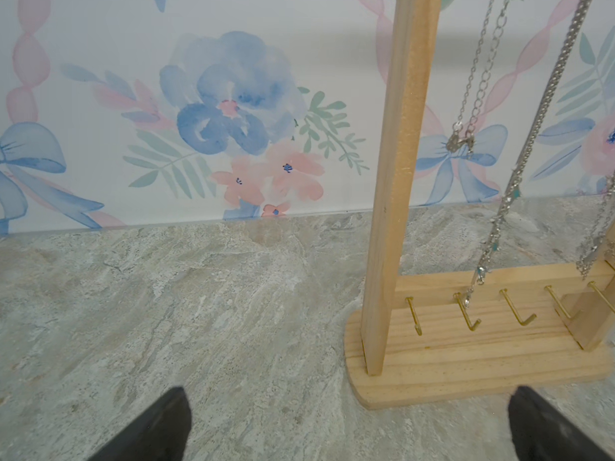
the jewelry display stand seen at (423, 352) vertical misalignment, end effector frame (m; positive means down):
0.161
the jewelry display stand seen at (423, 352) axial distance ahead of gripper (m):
0.157
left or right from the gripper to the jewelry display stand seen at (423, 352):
right
